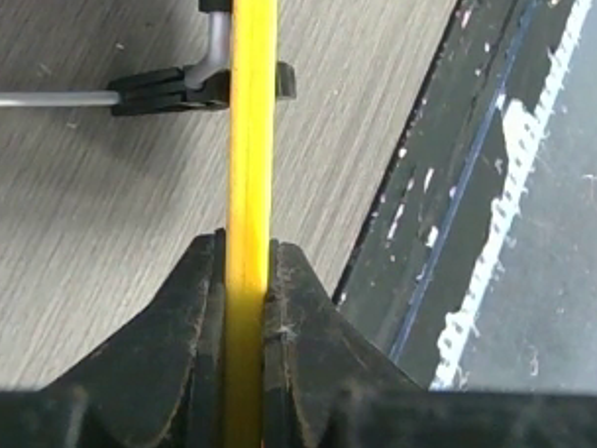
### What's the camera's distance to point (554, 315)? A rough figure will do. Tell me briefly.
From where the picture was taken, point (554, 315) is about 61 centimetres away.

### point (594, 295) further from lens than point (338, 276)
yep

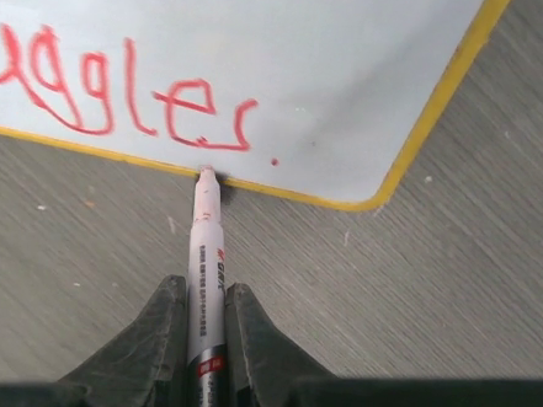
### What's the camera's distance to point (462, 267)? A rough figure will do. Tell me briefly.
From where the picture was taken, point (462, 267) is about 29 centimetres away.

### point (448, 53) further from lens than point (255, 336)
yep

